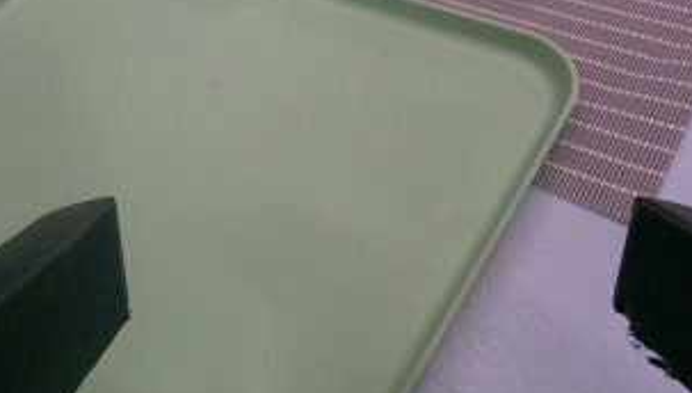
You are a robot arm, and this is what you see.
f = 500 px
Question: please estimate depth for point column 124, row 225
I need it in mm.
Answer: Point column 124, row 225 sits about 226 mm away.

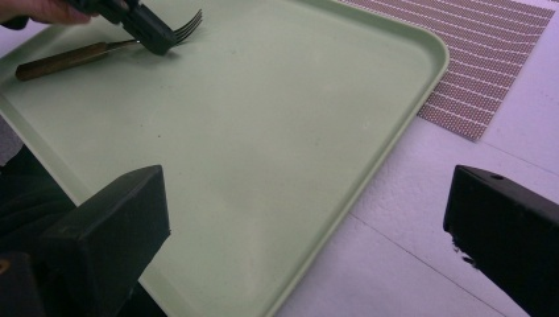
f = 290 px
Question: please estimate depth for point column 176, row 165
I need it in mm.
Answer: Point column 176, row 165 sits about 215 mm away.

